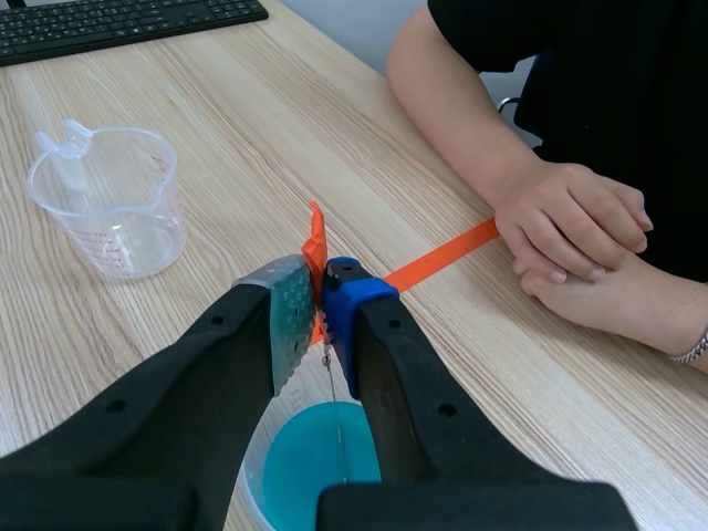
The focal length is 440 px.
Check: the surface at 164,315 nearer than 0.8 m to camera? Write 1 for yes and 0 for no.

1

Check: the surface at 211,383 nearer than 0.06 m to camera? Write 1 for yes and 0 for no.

0

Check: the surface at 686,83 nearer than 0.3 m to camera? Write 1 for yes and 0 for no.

0

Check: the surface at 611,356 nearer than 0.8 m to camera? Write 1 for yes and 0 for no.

1

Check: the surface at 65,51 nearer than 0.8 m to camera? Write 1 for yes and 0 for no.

1

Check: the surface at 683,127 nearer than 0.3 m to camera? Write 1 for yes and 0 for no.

0

